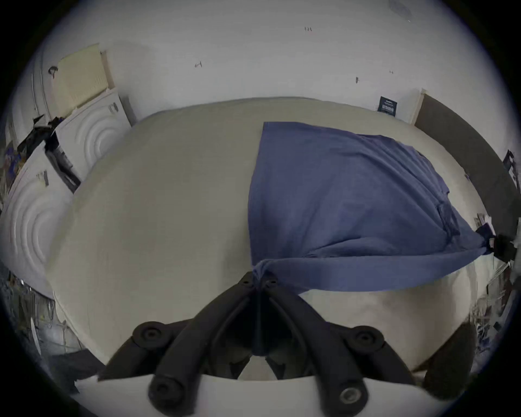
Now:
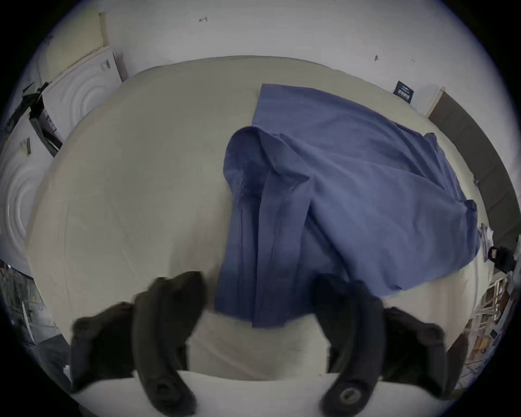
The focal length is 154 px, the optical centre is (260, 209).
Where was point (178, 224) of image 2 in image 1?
[219, 258]
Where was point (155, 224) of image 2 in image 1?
[199, 259]
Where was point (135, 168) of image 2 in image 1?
[170, 214]
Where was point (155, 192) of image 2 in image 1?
[194, 235]
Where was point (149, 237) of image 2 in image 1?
[195, 270]
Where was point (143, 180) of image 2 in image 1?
[181, 225]
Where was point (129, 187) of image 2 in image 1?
[168, 231]
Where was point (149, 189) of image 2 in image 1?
[188, 233]
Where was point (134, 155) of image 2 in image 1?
[166, 203]
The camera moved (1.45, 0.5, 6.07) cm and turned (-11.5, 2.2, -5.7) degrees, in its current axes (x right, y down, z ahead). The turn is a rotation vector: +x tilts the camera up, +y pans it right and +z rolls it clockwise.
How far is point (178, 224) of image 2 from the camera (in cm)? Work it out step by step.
In image 1: (219, 258)
Lens distortion: too large to triangulate
Estimated depth ≈ 13.7 cm
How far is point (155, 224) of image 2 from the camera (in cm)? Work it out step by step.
In image 1: (199, 259)
Lens distortion: too large to triangulate
Estimated depth ≈ 13.5 cm
